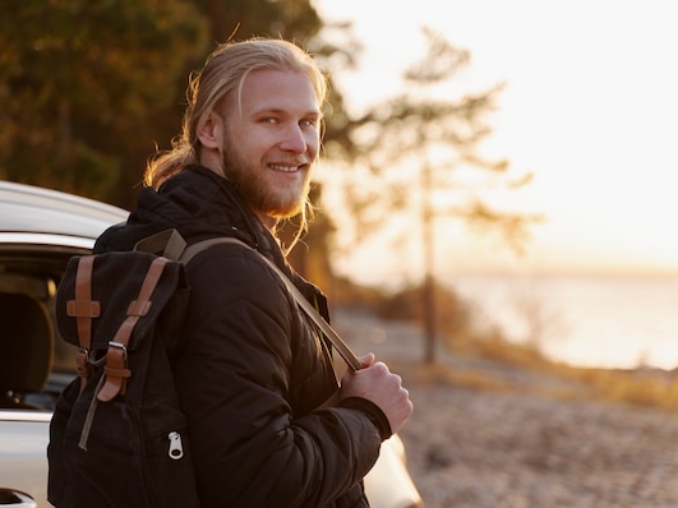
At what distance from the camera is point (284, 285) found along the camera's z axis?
7.13ft

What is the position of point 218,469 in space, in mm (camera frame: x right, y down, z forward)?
(-234, 420, 2013)

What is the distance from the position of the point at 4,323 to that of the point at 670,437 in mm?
10449

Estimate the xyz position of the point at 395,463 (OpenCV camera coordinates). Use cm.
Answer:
(19, 71, 349)

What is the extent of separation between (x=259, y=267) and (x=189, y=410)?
1.06ft

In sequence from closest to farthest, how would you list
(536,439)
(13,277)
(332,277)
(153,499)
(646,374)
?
(153,499), (13,277), (536,439), (646,374), (332,277)

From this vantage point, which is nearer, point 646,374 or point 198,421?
point 198,421

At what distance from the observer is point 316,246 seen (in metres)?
24.0

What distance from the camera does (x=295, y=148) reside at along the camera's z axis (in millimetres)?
2370

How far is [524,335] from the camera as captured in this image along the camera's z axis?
92.2 feet

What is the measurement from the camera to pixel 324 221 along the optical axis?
22.2 metres

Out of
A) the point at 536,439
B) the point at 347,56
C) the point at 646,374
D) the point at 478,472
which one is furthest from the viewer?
the point at 347,56

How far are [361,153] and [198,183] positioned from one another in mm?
18055

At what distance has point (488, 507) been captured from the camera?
28.9 feet

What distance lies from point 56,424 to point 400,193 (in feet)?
61.1

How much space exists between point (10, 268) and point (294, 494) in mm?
1899

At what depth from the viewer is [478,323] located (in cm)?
3049

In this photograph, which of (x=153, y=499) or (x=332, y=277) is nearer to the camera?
(x=153, y=499)

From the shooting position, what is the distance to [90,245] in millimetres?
2883

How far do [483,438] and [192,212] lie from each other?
1094cm

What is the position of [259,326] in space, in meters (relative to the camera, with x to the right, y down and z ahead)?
(-0.16, 0.14, 2.06)

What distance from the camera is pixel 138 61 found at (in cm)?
1389
